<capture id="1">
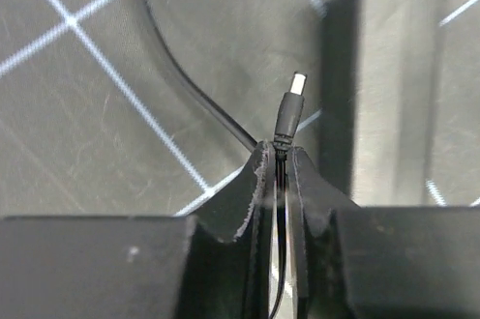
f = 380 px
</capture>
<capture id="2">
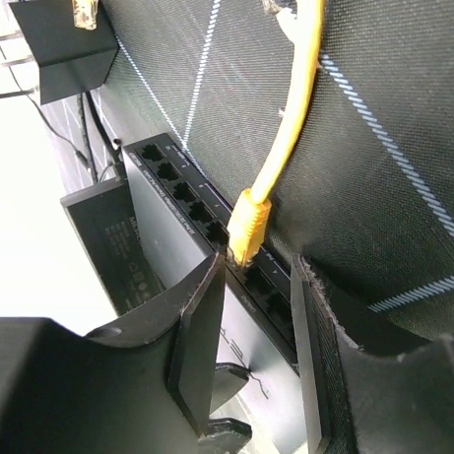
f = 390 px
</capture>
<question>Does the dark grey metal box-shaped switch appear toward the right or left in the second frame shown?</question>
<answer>left</answer>
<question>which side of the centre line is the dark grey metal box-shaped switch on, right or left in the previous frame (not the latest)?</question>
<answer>right</answer>
